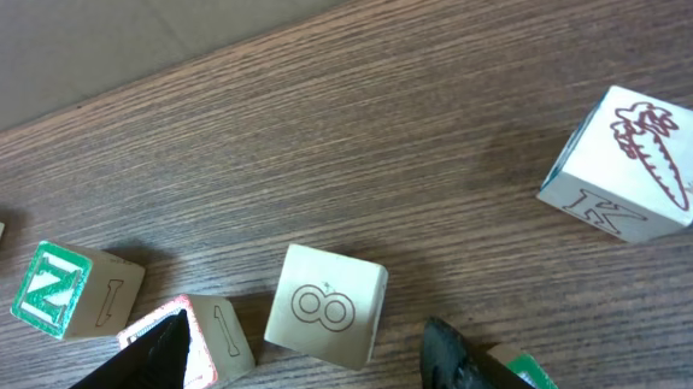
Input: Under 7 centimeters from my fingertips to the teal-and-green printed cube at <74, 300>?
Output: No
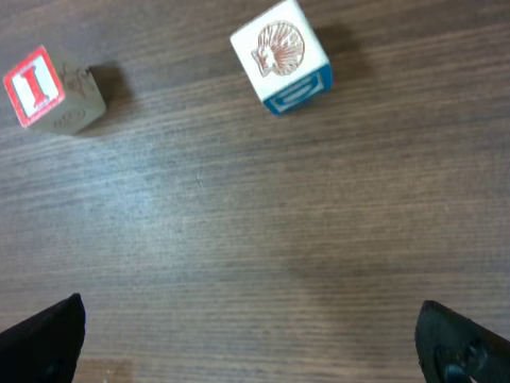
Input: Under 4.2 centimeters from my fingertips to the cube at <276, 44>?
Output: No
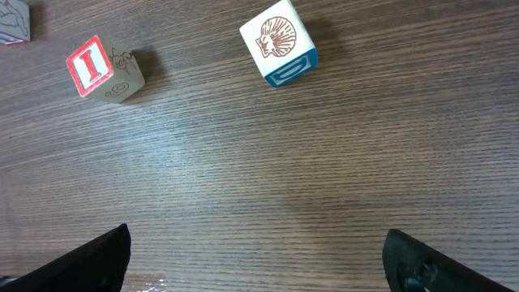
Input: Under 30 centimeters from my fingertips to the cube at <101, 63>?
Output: Yes
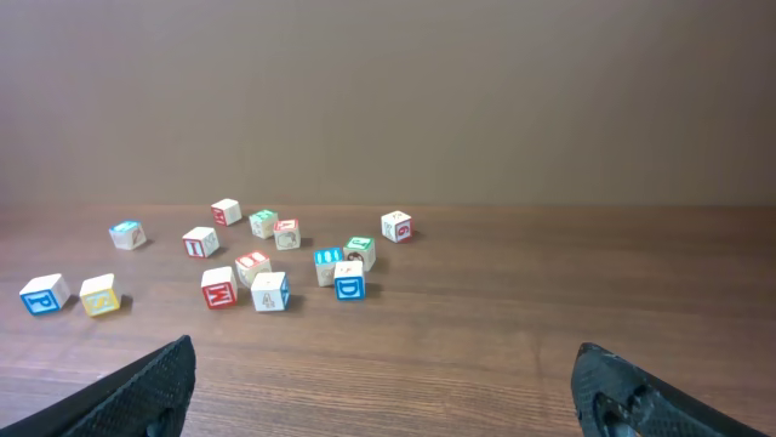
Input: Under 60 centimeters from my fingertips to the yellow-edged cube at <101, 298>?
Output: Yes
